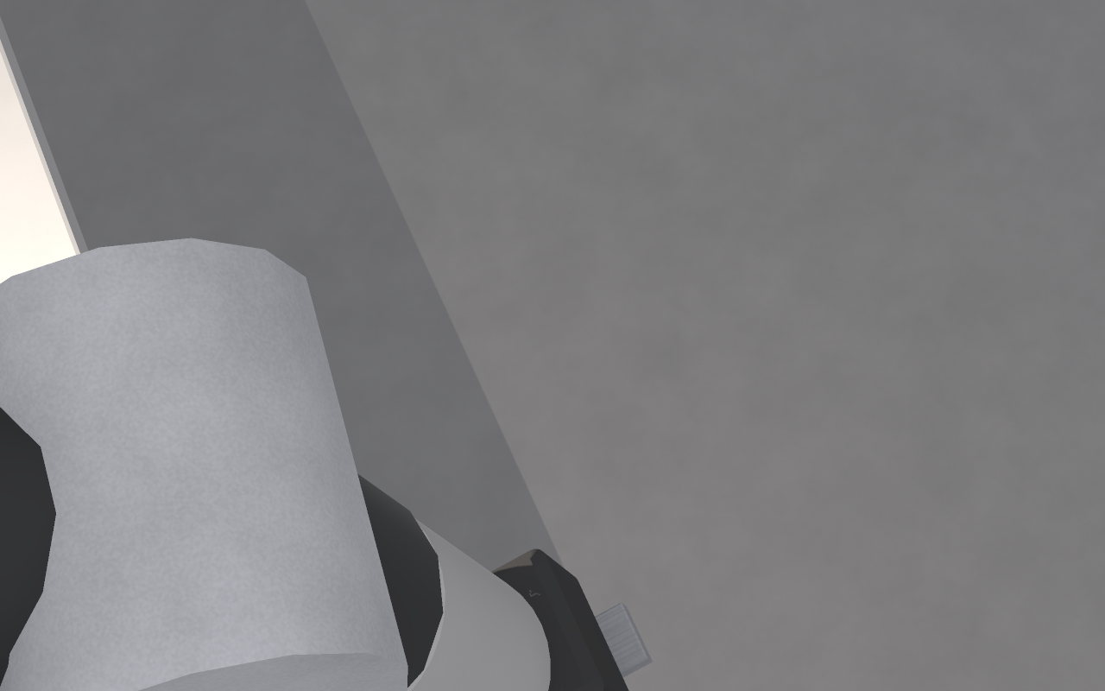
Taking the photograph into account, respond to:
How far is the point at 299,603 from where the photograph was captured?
33.1cm

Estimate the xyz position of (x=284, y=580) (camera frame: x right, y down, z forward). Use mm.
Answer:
(-45, 40, 331)

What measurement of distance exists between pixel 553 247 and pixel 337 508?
1389 millimetres

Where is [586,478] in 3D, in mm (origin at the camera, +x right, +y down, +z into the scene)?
(29, 113, 1651)

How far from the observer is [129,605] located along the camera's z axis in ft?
1.06

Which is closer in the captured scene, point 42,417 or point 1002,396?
point 42,417

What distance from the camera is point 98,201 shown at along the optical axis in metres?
1.81

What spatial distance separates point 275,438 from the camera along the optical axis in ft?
1.13

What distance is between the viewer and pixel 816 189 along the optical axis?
1.72 metres

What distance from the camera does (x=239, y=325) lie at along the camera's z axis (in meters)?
0.35

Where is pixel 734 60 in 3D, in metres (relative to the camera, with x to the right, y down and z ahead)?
(0.166, -0.260, 1.778)

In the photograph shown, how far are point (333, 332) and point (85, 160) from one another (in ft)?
1.01

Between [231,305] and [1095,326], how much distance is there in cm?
138.6

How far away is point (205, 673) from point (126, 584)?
20 mm

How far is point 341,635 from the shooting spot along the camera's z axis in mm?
334

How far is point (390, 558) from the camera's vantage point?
0.40m

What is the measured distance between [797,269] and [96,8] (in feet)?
2.40

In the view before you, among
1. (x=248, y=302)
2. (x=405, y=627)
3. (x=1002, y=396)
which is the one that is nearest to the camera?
(x=248, y=302)

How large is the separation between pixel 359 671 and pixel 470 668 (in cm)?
9.7

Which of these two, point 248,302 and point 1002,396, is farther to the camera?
point 1002,396

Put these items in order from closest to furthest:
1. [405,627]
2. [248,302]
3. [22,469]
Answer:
[22,469], [248,302], [405,627]

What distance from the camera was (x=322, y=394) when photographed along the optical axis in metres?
0.36

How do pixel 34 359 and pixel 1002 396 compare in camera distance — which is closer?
pixel 34 359
